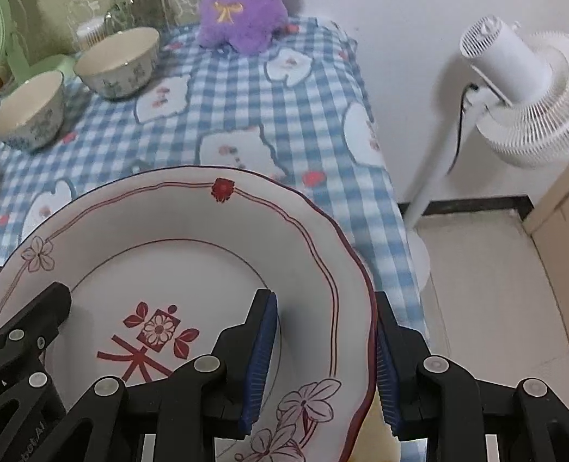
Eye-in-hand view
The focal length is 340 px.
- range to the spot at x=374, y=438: 6.2 inches
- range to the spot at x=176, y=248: 6.3 inches
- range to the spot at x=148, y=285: 5.8 inches
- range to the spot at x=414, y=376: 2.9 inches
